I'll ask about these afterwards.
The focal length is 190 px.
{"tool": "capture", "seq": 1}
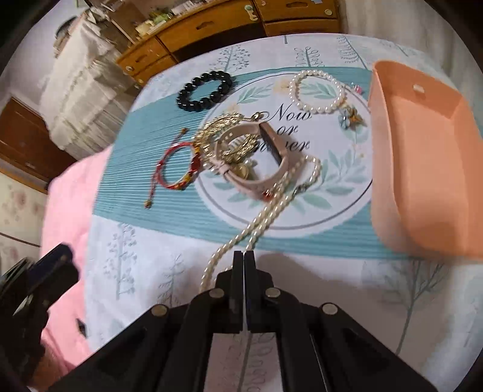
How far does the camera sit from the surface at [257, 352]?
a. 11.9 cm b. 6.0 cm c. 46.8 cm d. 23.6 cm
a. 11.9 cm
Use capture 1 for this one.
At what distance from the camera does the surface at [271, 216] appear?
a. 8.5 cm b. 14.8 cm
b. 14.8 cm
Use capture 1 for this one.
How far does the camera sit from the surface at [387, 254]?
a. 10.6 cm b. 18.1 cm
a. 10.6 cm
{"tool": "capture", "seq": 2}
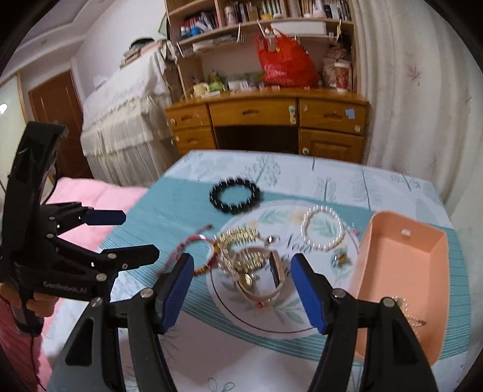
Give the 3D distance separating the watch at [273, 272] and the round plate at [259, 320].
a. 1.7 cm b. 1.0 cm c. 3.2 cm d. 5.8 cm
d. 5.8 cm
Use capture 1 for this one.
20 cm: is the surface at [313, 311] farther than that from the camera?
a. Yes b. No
b. No
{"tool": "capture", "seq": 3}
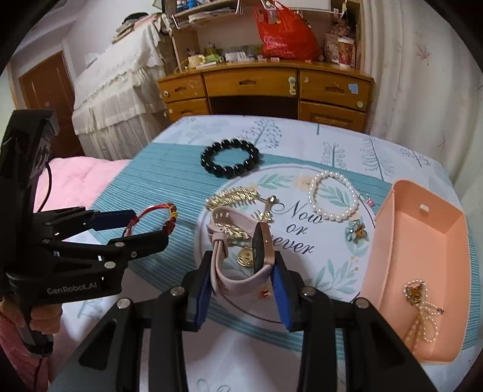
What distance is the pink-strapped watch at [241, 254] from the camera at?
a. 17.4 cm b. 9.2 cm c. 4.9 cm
a. 17.4 cm
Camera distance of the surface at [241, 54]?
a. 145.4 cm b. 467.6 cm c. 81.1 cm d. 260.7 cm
c. 81.1 cm
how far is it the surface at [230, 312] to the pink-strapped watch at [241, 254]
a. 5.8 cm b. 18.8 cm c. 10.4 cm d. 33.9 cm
a. 5.8 cm
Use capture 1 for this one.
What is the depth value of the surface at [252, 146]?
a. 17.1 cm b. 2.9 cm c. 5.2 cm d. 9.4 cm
a. 17.1 cm
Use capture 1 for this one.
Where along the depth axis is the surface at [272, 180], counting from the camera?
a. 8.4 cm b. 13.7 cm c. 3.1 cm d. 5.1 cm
b. 13.7 cm
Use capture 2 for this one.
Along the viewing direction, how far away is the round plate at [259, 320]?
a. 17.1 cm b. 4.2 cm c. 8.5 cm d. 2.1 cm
a. 17.1 cm
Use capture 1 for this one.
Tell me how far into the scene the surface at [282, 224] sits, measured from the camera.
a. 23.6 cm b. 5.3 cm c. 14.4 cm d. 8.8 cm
c. 14.4 cm
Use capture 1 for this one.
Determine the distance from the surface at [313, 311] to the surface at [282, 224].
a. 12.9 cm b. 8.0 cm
b. 8.0 cm
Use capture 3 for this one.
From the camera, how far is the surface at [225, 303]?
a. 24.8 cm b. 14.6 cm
b. 14.6 cm
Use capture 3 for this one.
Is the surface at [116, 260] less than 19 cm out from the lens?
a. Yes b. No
a. Yes
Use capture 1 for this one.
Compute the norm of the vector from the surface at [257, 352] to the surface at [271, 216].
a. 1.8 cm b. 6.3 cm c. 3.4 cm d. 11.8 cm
d. 11.8 cm
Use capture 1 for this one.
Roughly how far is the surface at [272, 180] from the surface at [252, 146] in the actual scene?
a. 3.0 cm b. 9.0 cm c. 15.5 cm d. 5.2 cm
d. 5.2 cm
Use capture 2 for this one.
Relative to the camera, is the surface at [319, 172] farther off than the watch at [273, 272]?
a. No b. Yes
b. Yes
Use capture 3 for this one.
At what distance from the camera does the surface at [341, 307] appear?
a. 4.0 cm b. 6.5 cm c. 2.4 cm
b. 6.5 cm
